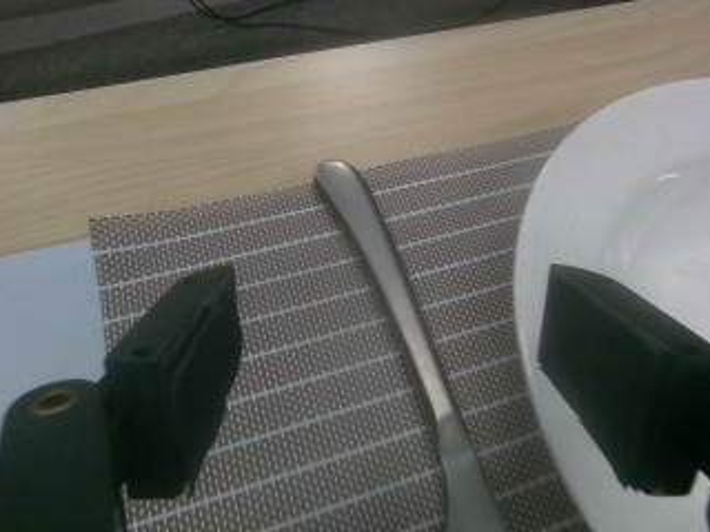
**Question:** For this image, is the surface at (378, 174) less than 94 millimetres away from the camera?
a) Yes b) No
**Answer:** b

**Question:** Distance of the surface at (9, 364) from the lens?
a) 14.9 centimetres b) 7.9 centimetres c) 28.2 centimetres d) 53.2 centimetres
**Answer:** a

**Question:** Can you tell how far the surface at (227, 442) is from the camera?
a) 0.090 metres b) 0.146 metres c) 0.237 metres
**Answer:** b

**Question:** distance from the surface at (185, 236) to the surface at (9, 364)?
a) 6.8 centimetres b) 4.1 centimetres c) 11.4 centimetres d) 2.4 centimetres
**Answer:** a

